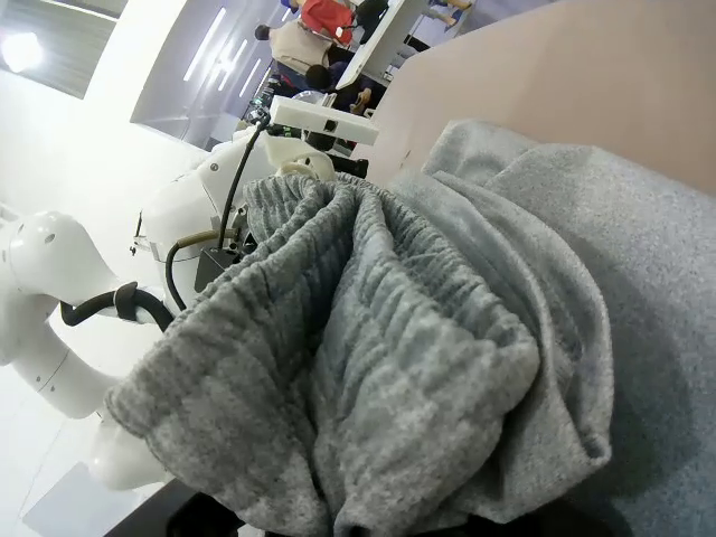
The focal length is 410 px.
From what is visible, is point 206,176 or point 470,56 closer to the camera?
point 206,176

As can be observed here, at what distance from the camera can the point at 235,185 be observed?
27.3 cm

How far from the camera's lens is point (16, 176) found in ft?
10.009

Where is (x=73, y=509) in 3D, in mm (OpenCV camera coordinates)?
(-712, 576, 710)

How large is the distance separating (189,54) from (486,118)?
4729 mm

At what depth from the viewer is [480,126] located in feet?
0.834

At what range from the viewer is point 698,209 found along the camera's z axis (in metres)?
0.103

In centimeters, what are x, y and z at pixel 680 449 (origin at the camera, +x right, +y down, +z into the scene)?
(9.2, 4.9, 8.2)

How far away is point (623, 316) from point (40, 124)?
462.6cm

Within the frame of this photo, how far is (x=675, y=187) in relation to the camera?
0.115 meters

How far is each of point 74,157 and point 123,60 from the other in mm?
1053

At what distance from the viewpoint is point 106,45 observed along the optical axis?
2.909 meters

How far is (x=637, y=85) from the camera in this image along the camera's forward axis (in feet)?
0.474

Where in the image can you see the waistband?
[369, 335]

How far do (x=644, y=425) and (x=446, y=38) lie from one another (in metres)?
4.268

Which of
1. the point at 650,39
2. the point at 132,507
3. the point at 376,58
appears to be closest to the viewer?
the point at 650,39

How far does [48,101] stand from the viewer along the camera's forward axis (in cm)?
291.8

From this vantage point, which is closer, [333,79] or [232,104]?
[333,79]
